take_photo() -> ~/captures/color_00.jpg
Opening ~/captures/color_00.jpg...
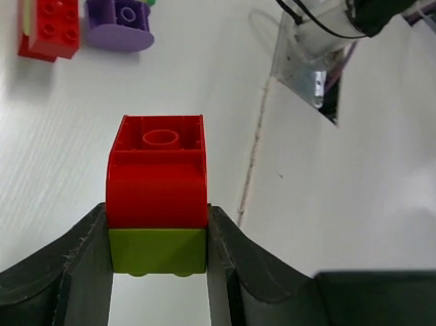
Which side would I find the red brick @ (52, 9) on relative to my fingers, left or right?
left
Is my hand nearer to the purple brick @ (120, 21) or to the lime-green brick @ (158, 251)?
lime-green brick
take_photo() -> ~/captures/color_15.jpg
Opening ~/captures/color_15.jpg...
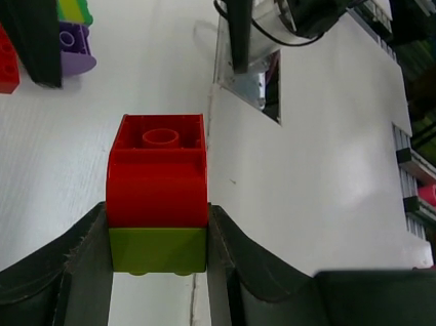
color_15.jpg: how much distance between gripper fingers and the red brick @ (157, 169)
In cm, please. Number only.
2.8
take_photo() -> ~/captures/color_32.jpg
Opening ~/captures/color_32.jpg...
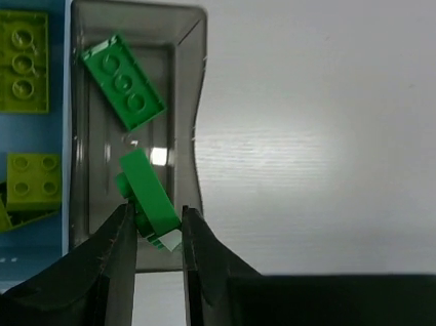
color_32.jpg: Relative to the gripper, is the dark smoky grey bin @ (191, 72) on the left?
No
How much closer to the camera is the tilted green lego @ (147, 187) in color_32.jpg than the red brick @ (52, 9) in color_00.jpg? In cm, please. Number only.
14.3
